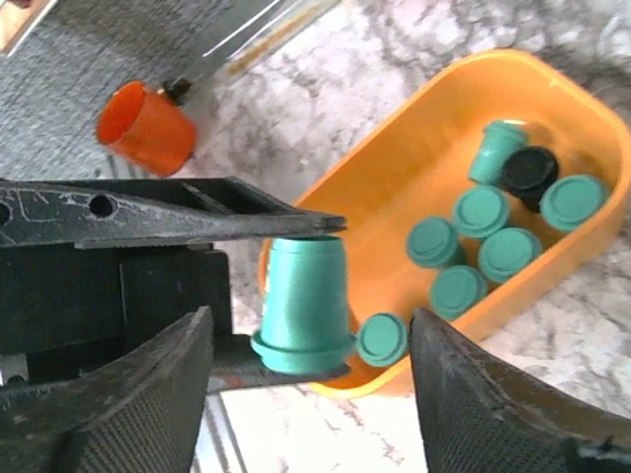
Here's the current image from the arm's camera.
The spot at (295,108): how much farther than the coffee capsules at (511,252)? 9.8 inches
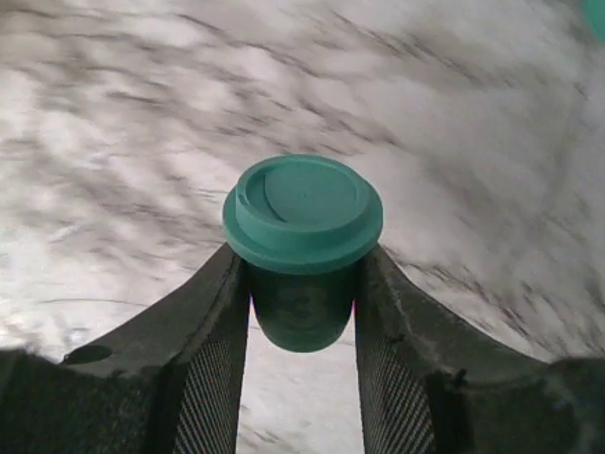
The spot at (330,404): how much farther than the teal capsule at (303,225)? 5.6 inches
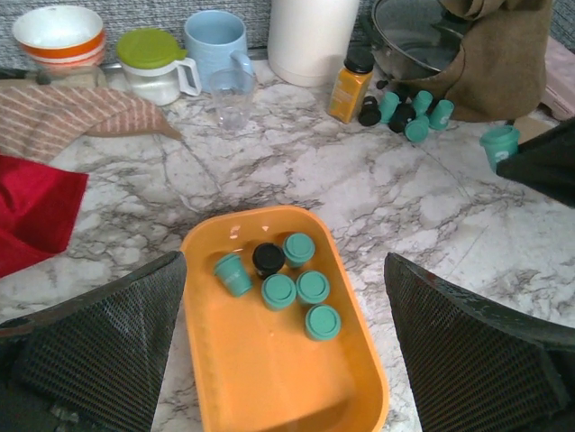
The pan at (414,30): how much farther than the amber bottle at (352,85)? 6.2 inches
